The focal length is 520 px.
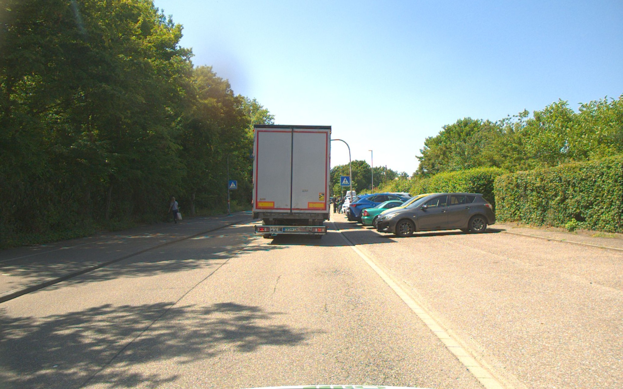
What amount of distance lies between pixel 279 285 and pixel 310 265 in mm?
2758

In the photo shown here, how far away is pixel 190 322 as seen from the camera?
665 centimetres

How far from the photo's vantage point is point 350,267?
11743 millimetres

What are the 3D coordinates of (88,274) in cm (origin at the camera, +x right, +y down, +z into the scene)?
(-533, 185, 1225)

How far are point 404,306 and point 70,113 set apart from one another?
802 inches

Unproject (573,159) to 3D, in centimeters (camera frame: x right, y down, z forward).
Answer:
(927, -110, 1889)

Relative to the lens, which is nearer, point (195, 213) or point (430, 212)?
point (430, 212)

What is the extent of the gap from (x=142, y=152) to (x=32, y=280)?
18488 millimetres

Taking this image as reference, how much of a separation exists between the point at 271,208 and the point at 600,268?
9.74 m

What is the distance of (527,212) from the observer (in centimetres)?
2081

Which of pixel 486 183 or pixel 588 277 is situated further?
pixel 486 183

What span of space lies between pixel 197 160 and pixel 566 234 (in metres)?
35.9

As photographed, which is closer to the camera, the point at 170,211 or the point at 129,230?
the point at 129,230

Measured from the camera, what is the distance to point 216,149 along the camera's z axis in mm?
45953

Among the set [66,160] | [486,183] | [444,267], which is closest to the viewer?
[444,267]

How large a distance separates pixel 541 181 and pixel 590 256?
8138 millimetres

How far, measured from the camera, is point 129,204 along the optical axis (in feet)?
97.4

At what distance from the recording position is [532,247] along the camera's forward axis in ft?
46.4

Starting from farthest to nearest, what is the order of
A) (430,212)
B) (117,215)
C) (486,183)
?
(117,215)
(486,183)
(430,212)

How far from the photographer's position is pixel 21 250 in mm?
17025

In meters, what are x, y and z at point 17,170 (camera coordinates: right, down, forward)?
(-8.97, -0.61, 15.70)

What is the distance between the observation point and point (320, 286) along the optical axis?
30.5ft

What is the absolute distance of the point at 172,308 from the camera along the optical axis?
7663 mm
